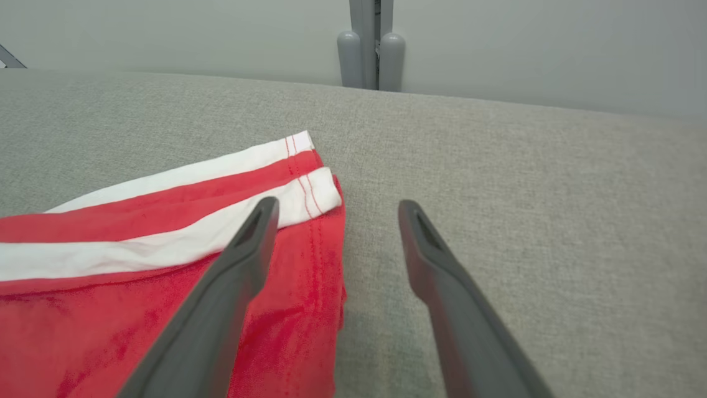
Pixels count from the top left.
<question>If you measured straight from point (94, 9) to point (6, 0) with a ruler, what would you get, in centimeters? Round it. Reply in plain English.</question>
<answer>Best guess: 25 centimetres.</answer>
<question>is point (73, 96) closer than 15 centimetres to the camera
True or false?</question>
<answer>False</answer>
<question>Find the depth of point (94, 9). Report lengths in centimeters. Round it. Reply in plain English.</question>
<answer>54 centimetres or so.</answer>
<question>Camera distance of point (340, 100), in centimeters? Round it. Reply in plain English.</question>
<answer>That's 25 centimetres.</answer>
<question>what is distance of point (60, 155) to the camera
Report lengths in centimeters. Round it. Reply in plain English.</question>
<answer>23 centimetres, roughly.</answer>
